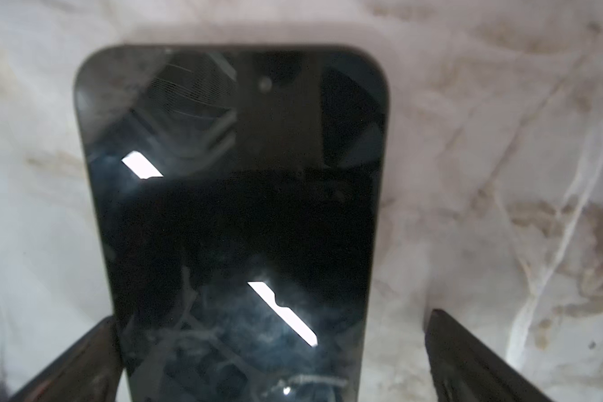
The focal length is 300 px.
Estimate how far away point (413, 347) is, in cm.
9.9
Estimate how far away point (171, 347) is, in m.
0.09
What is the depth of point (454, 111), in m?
0.08
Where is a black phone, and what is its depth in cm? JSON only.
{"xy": [264, 349], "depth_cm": 9.0}
